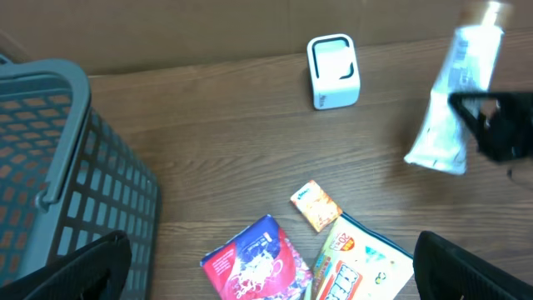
Which direction, right or left, gets the pantene tube over to the small orange packet? Left.
In the image, should the pantene tube move up or down to reach the small orange packet? Down.
